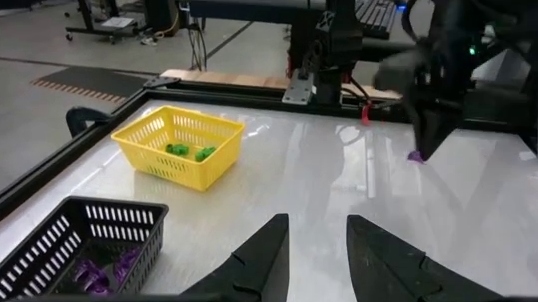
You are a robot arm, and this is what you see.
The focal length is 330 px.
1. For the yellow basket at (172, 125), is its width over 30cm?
No
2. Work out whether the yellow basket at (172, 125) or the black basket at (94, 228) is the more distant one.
The yellow basket
